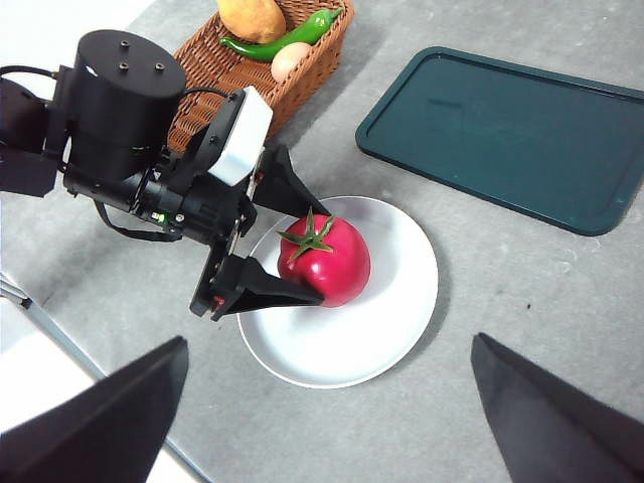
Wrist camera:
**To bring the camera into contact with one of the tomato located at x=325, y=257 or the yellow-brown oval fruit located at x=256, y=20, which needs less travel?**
the tomato

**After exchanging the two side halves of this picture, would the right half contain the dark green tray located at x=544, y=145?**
no

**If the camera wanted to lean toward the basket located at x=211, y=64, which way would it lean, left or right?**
left

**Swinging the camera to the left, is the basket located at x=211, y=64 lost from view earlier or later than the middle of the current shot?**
later

